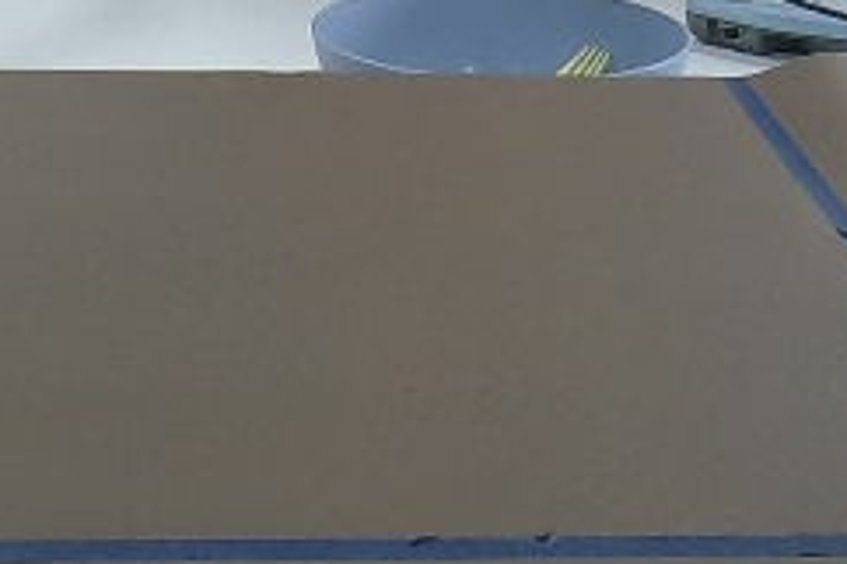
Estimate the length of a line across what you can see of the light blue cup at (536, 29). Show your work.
Real size ≈ 19.7 cm
Edges: (313, 29), (684, 29)
Apparent size = 684 − 313 = 371 px
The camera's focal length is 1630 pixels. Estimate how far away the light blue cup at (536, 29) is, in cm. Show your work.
Distance from the camera = focal length × real size / apparent size = 1630 × 19.7 / 371 = 86.6 cm
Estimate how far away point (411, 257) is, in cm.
55.5
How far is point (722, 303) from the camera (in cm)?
53.0
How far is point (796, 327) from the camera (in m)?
0.515
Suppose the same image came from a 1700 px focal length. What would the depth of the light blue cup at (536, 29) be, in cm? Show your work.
Distance from the camera = focal length × real size / apparent size = 1700 × 19.7 / 371 = 90.3 cm
